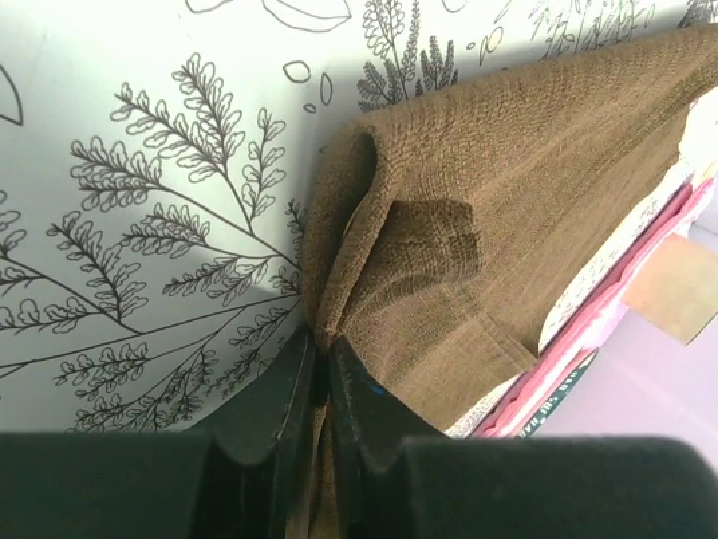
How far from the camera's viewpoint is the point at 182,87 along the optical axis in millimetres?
77

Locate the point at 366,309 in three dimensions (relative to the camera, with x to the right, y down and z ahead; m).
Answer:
(0.002, 0.010, 0.138)

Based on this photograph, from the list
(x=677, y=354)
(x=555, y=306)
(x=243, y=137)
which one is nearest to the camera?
(x=243, y=137)

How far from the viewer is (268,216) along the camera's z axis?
0.11 m

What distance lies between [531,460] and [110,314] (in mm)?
81

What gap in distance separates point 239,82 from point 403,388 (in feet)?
0.52

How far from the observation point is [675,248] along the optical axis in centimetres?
50.7

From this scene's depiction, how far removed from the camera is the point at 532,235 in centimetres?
22.5

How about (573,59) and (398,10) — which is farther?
(573,59)

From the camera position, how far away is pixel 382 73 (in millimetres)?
107

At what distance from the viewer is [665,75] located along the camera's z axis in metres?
0.20

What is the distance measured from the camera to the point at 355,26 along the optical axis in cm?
9.5

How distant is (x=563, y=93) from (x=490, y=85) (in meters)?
0.03

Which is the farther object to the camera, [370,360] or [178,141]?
[370,360]

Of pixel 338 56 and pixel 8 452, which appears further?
pixel 338 56

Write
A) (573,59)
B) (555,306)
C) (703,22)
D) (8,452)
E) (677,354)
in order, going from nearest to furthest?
(8,452) → (573,59) → (703,22) → (555,306) → (677,354)

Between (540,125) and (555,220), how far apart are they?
102mm

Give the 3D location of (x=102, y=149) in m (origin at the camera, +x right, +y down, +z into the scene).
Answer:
(-0.037, -0.017, 0.073)

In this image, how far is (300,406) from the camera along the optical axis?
9.6 cm

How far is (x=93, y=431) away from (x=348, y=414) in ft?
0.20

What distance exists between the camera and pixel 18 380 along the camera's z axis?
86mm

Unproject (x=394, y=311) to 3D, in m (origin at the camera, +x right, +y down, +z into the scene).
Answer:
(0.011, 0.013, 0.161)

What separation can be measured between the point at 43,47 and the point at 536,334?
365mm
